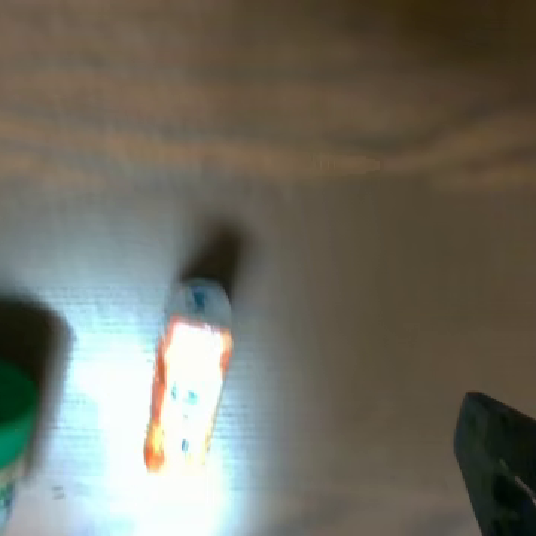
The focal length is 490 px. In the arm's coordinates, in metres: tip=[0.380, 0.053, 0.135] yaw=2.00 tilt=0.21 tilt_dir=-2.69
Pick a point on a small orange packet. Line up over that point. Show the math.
Small orange packet: pixel (192, 374)
Spot straight below the gripper: (203, 271)
Gap right in the image ≈ -0.003 m
Gap up in the image ≈ -0.029 m
Image right, in the arm's axes = (cos(yaw), sin(yaw)) = (cos(2.00), sin(2.00)) = (-0.416, 0.909)
Image up, in the arm's axes = (-sin(yaw), cos(yaw)) = (-0.909, -0.416)
Move = gap right × image right + gap up × image up = -0.003 × (-0.416, 0.909) + (-0.029) × (-0.909, -0.416) = (0.028, 0.009) m
Goal = tip + move = (0.380, 0.053) + (0.028, 0.009) = (0.408, 0.062) m
Length of the move = √(0.028² + 0.009²) = 0.029 m
Lined up before moving (within 0.02 m)? 0.029 ≥ 0.02, so no
